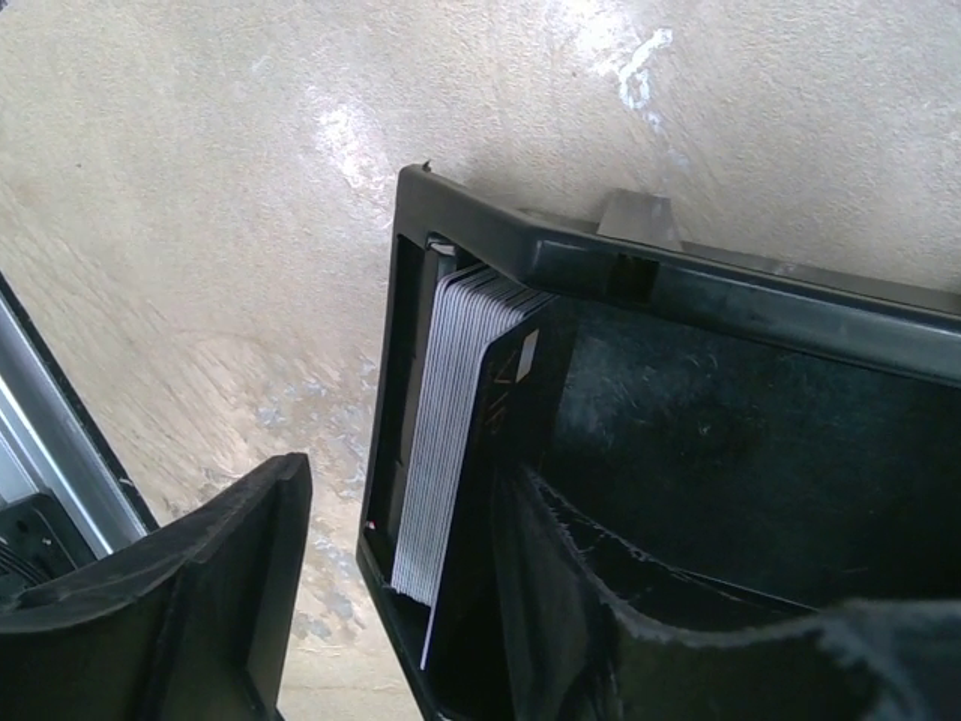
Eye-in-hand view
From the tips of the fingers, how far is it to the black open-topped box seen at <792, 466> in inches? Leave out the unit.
4.5
